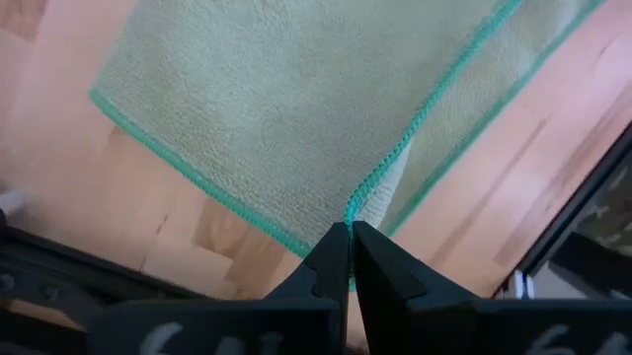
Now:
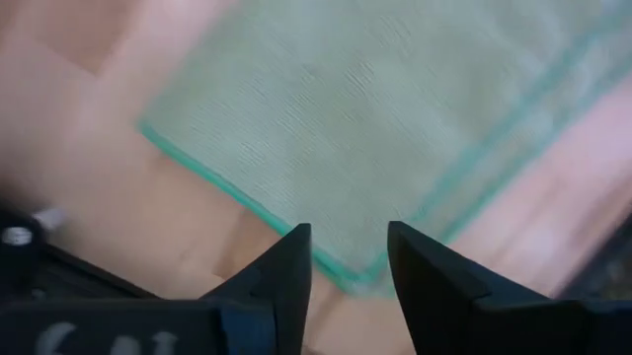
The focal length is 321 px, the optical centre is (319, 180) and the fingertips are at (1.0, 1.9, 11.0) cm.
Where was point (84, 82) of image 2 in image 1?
[20, 48]
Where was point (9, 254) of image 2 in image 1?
out of view
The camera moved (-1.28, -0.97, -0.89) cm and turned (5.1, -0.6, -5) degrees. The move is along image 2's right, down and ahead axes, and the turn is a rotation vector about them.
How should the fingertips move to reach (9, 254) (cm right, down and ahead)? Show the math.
In image 1: out of view, so can't triangulate
Estimated depth ≈ 15.6 cm
Right of the camera = (x − centre x) × depth / focal length = (9 − 319) × 15.6 / 321 = -15.1 cm
Down from the camera = (y − centre y) × depth / focal length = (254 − 180) × 15.6 / 321 = 3.6 cm
Offset = (right, down, depth) − fingertips = (-15.1, 3.6, 15.6) − (1.0, 1.9, 11.0) = (-16.1, 1.7, 4.6) cm
Would closing now pinch that exact spot? no
